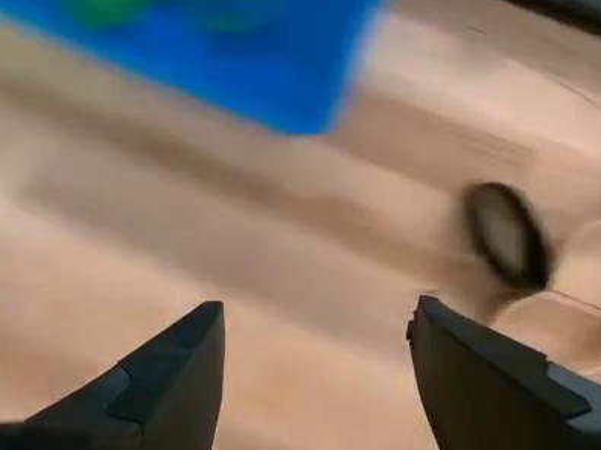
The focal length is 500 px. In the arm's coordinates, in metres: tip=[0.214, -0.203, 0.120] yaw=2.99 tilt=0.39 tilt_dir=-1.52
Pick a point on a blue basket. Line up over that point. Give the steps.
Blue basket: at (265, 67)
Going straight down, the gripper lands at: (321, 283)
Error right in the picture ~ -0.027 m
Error up in the picture ~ 0.103 m
Picture right, in the arm's axes = (cos(yaw), sin(yaw)) = (cos(2.99), sin(2.99)) = (-0.989, 0.151)
Picture up, in the arm's axes = (-sin(yaw), cos(yaw)) = (-0.151, -0.989)
Move = error right * picture right + error up * picture up = -0.027 * (-0.989, 0.151) + 0.103 * (-0.151, -0.989) = (0.011, -0.106) m
Goal = tip + move = (0.214, -0.203) + (0.011, -0.106) = (0.225, -0.309) m
Distance to move = sqrt(0.011**2 + (-0.106)**2) = 0.107 m
Lined up already (within 0.02 m)? 0.107 >= 0.02, so no
